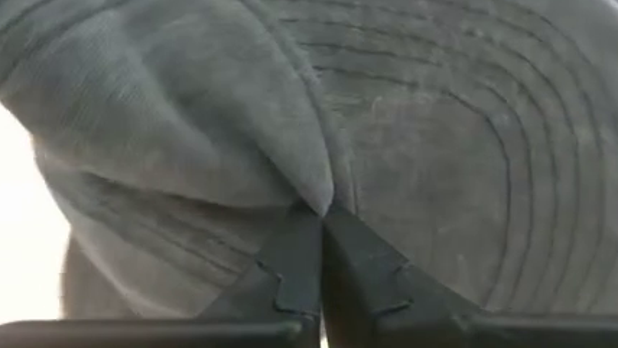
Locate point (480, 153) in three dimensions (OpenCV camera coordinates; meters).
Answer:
(0.040, -0.005, 0.115)

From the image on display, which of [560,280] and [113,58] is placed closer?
[113,58]

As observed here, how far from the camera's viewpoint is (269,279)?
0.069m

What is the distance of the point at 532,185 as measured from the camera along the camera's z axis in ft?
0.382

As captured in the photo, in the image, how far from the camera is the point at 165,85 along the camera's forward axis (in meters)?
0.098

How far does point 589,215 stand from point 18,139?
0.293 metres

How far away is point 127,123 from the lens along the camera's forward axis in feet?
0.316

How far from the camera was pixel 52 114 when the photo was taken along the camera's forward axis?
0.095 meters

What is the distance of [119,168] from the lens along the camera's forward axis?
3.94 inches

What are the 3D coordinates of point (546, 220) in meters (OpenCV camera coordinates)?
(0.057, 0.011, 0.118)

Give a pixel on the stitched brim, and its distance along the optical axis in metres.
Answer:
(507, 97), 0.112 metres

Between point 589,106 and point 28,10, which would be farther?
point 589,106

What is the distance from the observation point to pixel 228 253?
0.108 meters

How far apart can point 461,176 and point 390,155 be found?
0.060 ft

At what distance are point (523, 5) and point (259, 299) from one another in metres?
0.090

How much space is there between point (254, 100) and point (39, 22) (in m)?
0.048

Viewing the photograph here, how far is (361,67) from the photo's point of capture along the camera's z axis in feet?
0.359
